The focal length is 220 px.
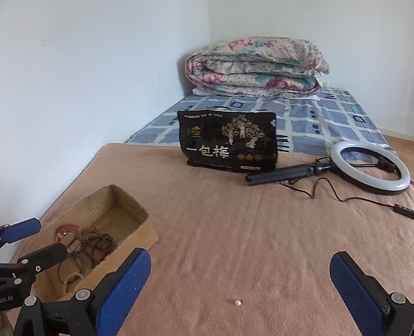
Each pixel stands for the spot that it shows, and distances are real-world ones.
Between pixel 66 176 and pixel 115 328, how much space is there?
0.652m

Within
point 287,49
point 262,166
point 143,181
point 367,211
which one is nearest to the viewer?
point 367,211

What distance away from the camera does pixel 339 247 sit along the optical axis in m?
0.305

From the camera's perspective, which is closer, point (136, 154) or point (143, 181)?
point (143, 181)

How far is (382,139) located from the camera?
627 mm

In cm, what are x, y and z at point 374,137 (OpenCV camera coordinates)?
(64.5, -13.9, 65.3)

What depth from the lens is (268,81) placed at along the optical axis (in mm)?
1023

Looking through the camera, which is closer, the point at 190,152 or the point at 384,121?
the point at 190,152

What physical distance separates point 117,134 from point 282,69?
81.5cm

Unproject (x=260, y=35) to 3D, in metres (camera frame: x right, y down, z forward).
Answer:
(0.334, -0.944, 1.285)

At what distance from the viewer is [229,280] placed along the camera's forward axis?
0.975 ft

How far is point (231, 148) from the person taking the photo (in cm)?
49.4

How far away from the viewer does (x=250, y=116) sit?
444mm

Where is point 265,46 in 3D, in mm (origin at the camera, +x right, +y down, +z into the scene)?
(264, -610, 919)

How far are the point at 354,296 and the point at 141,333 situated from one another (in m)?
0.299

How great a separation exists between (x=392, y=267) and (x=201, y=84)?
1142 mm

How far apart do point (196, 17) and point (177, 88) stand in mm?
560

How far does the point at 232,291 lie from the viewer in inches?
11.04

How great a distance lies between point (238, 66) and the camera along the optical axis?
40.66 inches

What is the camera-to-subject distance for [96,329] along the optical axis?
5.3cm

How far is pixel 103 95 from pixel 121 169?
29.9 cm

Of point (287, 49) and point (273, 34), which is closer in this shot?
point (287, 49)

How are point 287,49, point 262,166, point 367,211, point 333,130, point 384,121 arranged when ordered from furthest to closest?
point 384,121 → point 287,49 → point 333,130 → point 262,166 → point 367,211
